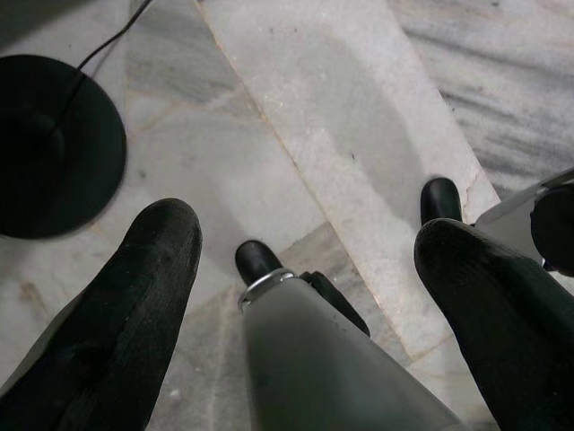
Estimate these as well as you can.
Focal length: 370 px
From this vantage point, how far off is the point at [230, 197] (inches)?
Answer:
24.3 in
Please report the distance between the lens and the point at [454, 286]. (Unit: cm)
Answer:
8.6 cm
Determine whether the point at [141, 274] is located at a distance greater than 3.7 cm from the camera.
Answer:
yes
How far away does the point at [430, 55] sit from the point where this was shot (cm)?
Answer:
63.4 cm
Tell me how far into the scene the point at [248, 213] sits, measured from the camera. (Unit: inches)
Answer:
24.4 in
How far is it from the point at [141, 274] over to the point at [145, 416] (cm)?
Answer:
2.8 cm
